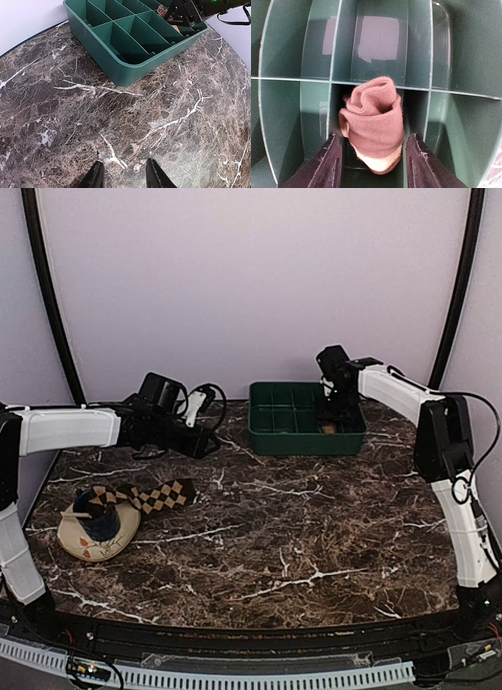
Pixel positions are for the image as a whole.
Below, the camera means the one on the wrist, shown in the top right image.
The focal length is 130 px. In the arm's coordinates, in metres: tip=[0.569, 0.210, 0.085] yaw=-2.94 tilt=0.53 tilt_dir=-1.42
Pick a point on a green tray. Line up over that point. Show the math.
Green tray: pixel (286, 117)
Spot straight below the gripper: (374, 142)
Offset right in the image: about -0.087 m
Offset up in the image: about 0.004 m
Image right, in the arm's axes = (cos(yaw), sin(yaw)) = (cos(-2.94), sin(-2.94)) = (-0.980, -0.200)
Image up, in the arm's axes = (-sin(yaw), cos(yaw)) = (0.200, -0.980)
Move = offset right * image right + offset up * image up = -0.087 * (-0.980, -0.200) + 0.004 * (0.200, -0.980) = (0.086, 0.013) m
Goal = tip + move = (0.569, 0.210) + (0.086, 0.013) = (0.655, 0.223) m
Length of the move = sqrt(0.086^2 + 0.013^2) = 0.087 m
Lined up already (within 0.02 m)? 0.087 >= 0.02, so no
